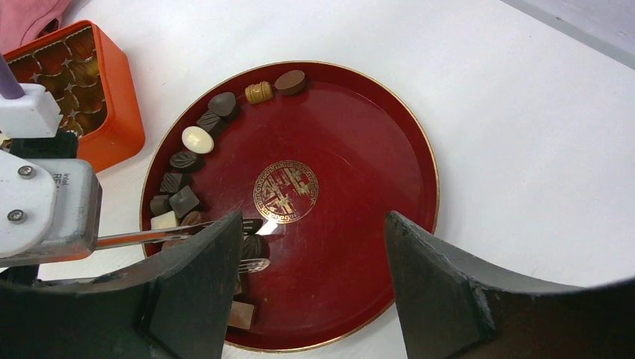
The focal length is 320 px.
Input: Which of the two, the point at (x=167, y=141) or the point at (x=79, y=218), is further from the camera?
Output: point at (x=167, y=141)
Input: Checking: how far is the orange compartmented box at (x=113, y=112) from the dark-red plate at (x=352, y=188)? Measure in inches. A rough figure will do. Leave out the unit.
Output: 11
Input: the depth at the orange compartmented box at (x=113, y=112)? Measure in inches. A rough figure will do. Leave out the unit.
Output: 14
